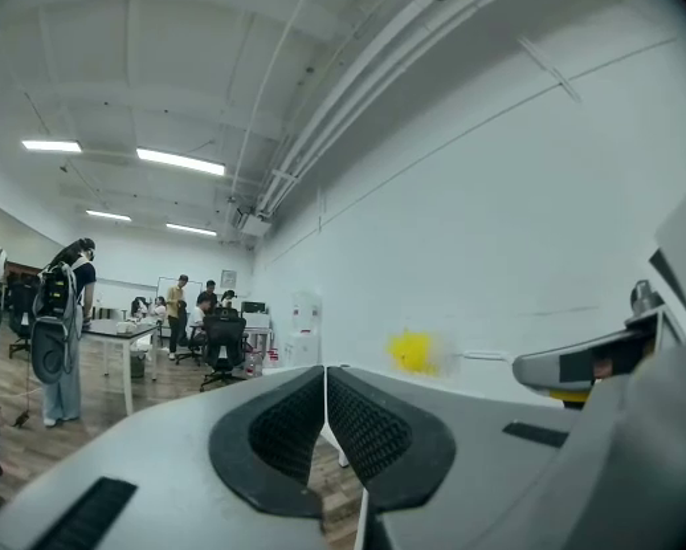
Q1. Depth check: is the spot at <225, 343> in front of the spot at <257, 314> from the camera's point of view?
A1. yes

Q2. Need depth of the distant dispenser at pixel <305, 318> from the camera. Give it in feet.
A2. 6.8 ft

Q3. Estimate the camera's range to the spot at <401, 114>. Give it in feet.
A3. 4.9 ft

Q4. quick q: the spot at <319, 304> farther from cam than the spot at <388, 165>?
A4. yes

Q5. How far are the distant dispenser at pixel <305, 318> and the spot at <229, 142> from each other? Give it in feet.
A5. 9.6 ft

Q6. If I'm looking through this camera, how far away is the spot at <229, 142>? Give it in feet.
A6. 8.1 ft

Q7. How far back from the lens is the spot at <356, 256>? Give it in feet.
A7. 5.8 ft

